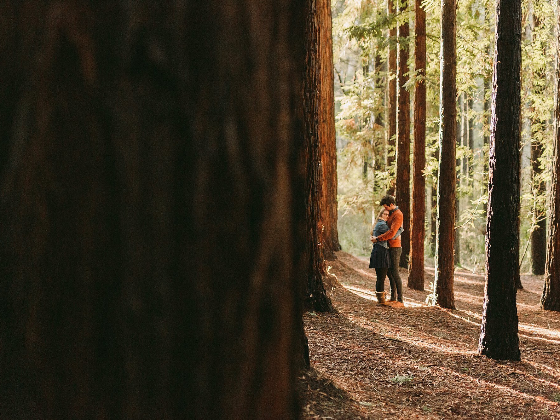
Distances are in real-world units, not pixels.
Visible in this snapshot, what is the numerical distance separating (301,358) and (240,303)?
2.64m

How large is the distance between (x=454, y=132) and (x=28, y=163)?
10.2m

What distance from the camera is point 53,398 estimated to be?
3.97 ft

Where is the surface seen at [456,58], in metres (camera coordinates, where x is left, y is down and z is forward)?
(-4.16, -3.57, 10.80)

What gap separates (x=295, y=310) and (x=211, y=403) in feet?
1.14

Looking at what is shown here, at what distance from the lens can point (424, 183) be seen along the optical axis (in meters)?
12.9

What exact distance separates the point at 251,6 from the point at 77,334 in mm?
989

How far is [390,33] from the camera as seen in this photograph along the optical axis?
1995 centimetres

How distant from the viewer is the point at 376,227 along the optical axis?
31.7 feet

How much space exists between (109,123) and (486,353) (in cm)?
673

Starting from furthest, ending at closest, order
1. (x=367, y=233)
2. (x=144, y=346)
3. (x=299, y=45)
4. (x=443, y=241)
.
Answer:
(x=367, y=233), (x=443, y=241), (x=299, y=45), (x=144, y=346)

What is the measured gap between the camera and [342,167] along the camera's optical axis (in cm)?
2710

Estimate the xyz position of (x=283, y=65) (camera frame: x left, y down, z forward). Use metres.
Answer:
(-0.01, -0.42, 1.33)

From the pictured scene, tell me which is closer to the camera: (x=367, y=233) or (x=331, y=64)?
(x=331, y=64)

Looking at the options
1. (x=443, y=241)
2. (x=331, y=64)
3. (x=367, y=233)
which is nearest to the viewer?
(x=443, y=241)

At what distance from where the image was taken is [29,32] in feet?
4.05

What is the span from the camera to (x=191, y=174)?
1.18 m

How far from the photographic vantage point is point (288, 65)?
1361 millimetres

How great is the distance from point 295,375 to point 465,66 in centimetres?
1366

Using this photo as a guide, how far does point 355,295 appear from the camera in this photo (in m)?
10.9

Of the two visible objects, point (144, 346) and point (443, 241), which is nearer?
point (144, 346)

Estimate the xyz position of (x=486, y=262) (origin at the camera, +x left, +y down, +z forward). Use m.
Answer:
(-2.97, 0.76, 6.59)

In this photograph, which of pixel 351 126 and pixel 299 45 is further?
pixel 351 126
